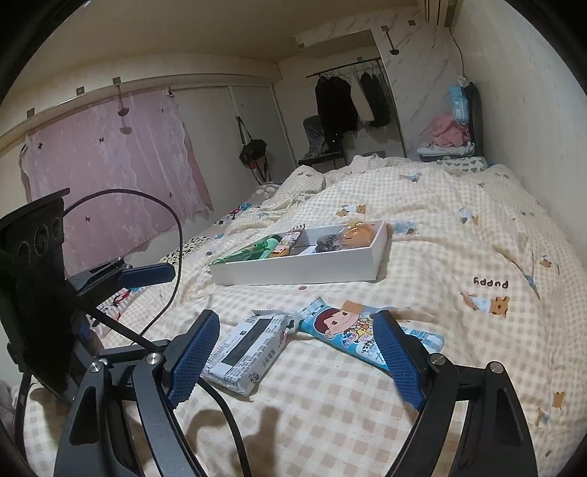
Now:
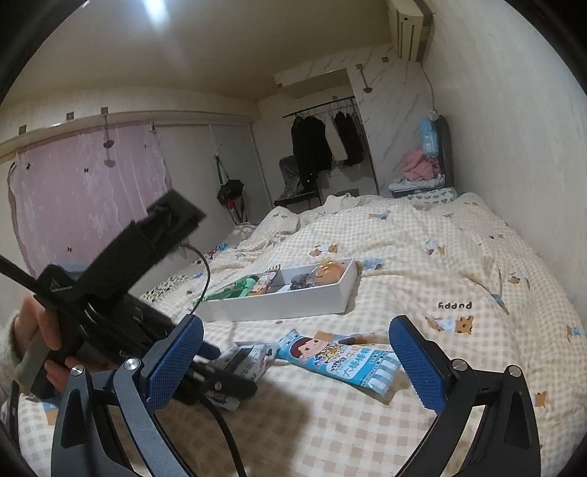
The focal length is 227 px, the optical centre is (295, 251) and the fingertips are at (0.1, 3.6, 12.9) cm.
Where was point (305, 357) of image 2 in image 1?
[332, 333]
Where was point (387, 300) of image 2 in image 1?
[422, 270]
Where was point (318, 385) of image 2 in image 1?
[345, 369]
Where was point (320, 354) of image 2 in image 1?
[349, 330]
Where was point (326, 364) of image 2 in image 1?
[356, 344]
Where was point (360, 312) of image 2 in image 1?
[393, 281]
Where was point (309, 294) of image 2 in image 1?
[336, 257]
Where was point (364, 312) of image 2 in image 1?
[397, 281]
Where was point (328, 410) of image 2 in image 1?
[355, 402]
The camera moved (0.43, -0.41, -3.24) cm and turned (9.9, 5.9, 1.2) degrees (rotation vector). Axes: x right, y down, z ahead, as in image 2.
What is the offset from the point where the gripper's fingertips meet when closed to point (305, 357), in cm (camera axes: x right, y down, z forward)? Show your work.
Match in image 1: (332, 333)
Lens distortion: too large to triangulate
Depth by eye: about 19.2 cm
Right of the camera: about 0.9 cm
Down from the camera: about 9.8 cm
Offset = (right, down, depth) - fingertips = (0.9, 9.8, 19.2) - (0.1, 3.6, 12.9) = (0.8, 6.2, 6.3) cm
If I closed now, would that point be between the fingertips? no
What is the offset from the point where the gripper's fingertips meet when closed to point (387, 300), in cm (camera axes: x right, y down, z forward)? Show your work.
Match in image 1: (422, 270)
Lens distortion: too large to triangulate
Depth by eye: about 27.6 cm
Right of the camera: about 12.0 cm
Down from the camera: about 6.5 cm
Offset = (right, down, depth) - fingertips = (12.0, 6.5, 27.6) - (0.1, 3.6, 12.9) = (11.9, 2.9, 14.7) cm
If I closed now, would that point be between the fingertips? no
